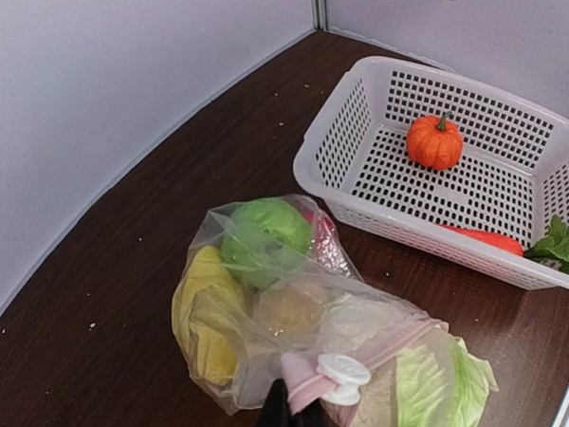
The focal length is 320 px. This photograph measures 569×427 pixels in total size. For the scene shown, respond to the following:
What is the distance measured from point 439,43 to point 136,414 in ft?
2.686

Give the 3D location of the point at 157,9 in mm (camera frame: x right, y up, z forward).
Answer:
(-204, 330, 418)

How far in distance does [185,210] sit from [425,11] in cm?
60.2

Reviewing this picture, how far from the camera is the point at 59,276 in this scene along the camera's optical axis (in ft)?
1.328

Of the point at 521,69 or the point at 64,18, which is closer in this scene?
the point at 64,18

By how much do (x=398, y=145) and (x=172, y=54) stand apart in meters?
0.406

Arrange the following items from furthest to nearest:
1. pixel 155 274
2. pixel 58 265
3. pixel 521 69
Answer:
pixel 521 69, pixel 58 265, pixel 155 274

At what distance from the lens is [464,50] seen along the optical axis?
1.736ft

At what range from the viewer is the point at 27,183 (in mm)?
384

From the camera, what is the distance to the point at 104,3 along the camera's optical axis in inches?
13.68

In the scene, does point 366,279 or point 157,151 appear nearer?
point 366,279

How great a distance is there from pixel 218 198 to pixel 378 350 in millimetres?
351

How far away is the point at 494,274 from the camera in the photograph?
1.001 feet

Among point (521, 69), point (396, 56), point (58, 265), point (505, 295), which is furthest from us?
point (396, 56)

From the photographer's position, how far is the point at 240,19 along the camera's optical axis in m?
0.551

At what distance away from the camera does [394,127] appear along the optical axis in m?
0.461

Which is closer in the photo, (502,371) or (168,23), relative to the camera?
(502,371)

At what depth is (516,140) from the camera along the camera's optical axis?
0.373 m

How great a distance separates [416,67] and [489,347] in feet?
1.212

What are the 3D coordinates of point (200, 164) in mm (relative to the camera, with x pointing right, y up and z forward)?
(-130, 76, 482)

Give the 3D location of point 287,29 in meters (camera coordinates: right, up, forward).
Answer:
(0.006, 0.428, 0.662)

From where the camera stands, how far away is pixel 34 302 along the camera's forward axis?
1.266ft

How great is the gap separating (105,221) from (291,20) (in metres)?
0.585
